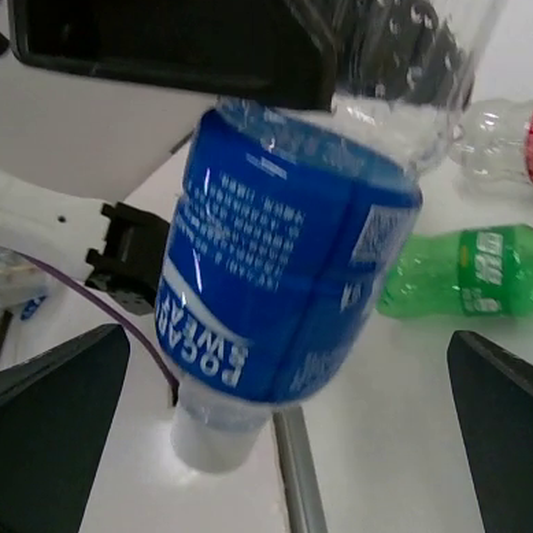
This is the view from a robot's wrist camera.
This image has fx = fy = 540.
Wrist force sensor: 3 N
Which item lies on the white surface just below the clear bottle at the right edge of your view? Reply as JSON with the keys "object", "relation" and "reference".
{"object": "green bottle", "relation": "on", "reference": "white surface"}
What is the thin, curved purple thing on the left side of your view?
It looks like a thin cable or wire.
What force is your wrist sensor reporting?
My wrist force sensor is reporting 3 N.
how wide would u say the blue label near (282,269) is
I need it in millimetres.
Around 64 millimetres.
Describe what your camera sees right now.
A clear plastic bottle with a blue Pocari Sweat label hangs upside down in the middle of the view, with its white cap pointing down. Dark gripper parts show at the edges, and a green bottle and another clear bottle lie on a white surface to the right. Part of a white device with a black fitting and a thin purple cable are on the left.
